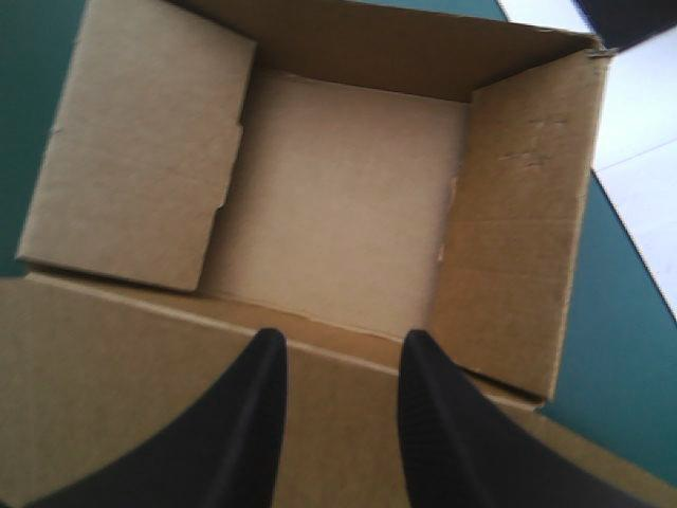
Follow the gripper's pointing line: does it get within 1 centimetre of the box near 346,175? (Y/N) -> N.
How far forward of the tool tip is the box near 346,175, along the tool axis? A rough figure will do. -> About 26 centimetres.
